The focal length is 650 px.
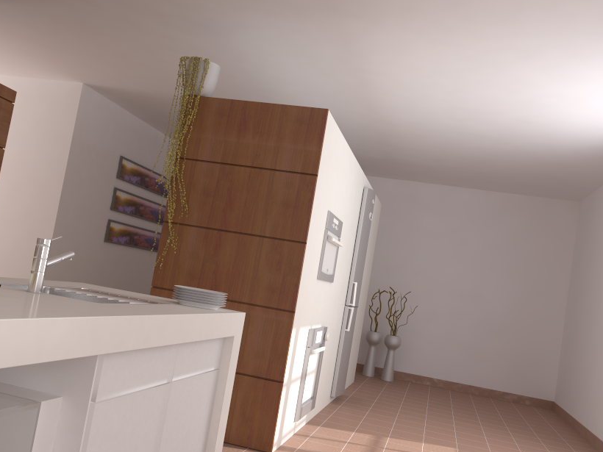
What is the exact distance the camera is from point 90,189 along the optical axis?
6.53 metres

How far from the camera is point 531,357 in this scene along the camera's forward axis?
7.86 metres

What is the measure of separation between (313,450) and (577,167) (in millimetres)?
3981

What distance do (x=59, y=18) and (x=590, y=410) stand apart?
5.54 meters

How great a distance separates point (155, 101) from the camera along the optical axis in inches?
252

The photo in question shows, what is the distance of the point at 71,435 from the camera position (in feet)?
5.75

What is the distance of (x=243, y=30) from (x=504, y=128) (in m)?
2.44

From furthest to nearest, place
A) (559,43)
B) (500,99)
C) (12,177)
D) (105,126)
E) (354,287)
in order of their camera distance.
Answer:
(105,126), (12,177), (354,287), (500,99), (559,43)

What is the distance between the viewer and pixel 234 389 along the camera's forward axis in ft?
12.3

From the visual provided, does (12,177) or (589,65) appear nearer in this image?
(589,65)

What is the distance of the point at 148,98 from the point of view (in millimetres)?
6341

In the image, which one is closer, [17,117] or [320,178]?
[320,178]

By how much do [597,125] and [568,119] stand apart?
23cm

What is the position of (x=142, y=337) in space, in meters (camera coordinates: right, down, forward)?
(-0.46, 0.33, 1.89)

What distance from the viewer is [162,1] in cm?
391

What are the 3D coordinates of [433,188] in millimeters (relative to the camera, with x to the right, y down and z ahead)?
(1677, -477, 8336)

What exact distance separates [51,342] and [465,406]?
19.9ft

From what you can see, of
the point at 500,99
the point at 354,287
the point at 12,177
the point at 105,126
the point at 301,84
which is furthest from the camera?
the point at 105,126

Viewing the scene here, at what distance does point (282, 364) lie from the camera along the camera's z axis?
3.69 metres

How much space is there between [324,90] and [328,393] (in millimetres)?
2495

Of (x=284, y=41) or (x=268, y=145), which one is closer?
(x=268, y=145)

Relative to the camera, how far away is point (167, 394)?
2.24 metres

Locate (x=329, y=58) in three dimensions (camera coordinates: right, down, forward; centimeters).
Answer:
(19, -113, 442)
